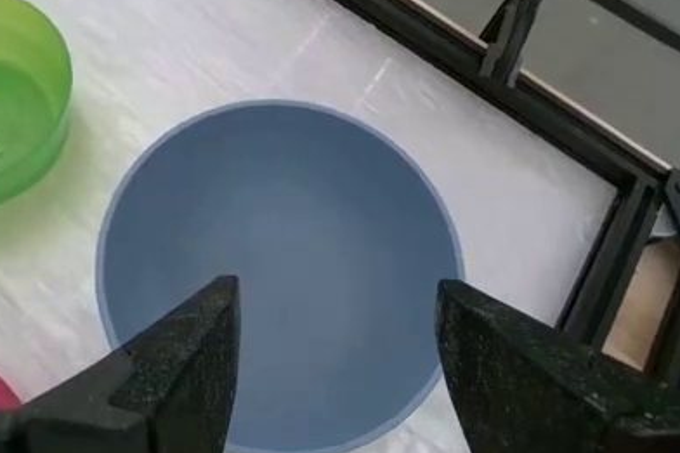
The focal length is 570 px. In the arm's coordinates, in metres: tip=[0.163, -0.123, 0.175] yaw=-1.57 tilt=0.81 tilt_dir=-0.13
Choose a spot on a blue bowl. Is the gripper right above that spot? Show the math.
Blue bowl: at (281, 266)
Where the gripper would land: (266, 401)
Gap right in the picture ~ 0.006 m
Gap up in the picture ~ 0.065 m
Picture right, in the arm's axes = (cos(yaw), sin(yaw)) = (cos(-1.57), sin(-1.57)) = (0.001, -1.000)
Picture up, in the arm's axes = (-sin(yaw), cos(yaw)) = (1.000, 0.001)
Move = gap right * picture right + gap up * picture up = 0.006 * (0.001, -1.000) + 0.065 * (1.000, 0.001) = (0.065, -0.006) m
Goal = tip + move = (0.163, -0.123) + (0.065, -0.006) = (0.228, -0.129) m
Distance to move = sqrt(0.065**2 + (-0.006)**2) = 0.065 m
Lined up (within 0.02 m)? 0.065 >= 0.02, so no
